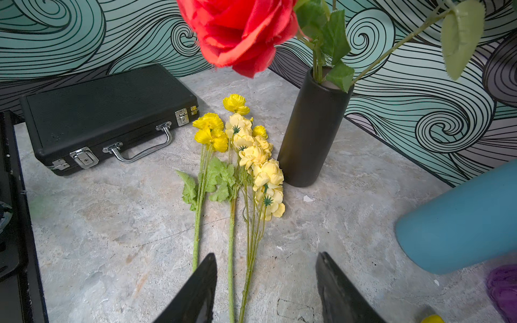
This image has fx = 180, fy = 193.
The side-to-side move that centers the gripper on the yellow sprays at <252, 157> is 2.5 centimeters to the left.
The side-to-side move that centers the gripper on the black vase at <313, 134> is 8.1 centimeters to the right.
The axial distance from the jaws to the black vase at <313, 134> is 22.5 centimeters.
